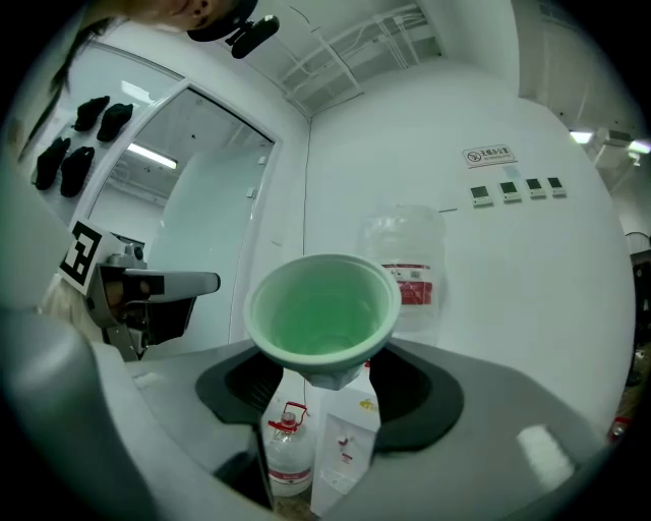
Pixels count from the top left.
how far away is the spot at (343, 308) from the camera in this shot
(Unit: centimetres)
9.8 centimeters
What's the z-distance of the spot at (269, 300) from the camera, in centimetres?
7.7 centimeters
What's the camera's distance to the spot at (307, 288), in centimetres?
9.3 centimeters
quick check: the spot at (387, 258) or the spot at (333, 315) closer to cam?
the spot at (333, 315)
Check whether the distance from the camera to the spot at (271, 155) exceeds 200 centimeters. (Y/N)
N
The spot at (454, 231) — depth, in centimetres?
49.7 centimeters
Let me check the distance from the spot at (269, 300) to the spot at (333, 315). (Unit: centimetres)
4.5 centimeters
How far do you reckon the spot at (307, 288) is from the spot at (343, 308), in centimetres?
2.7 centimeters
